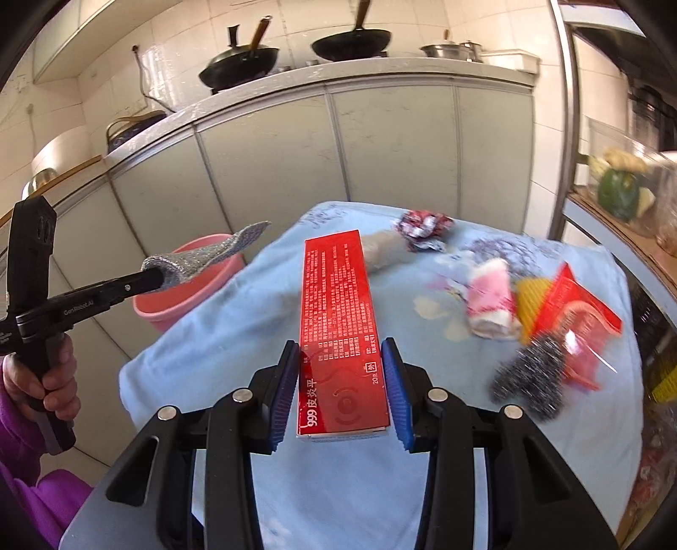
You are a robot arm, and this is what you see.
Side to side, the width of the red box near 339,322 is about 3.8 centimeters.
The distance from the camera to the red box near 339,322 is 12.6 centimeters.
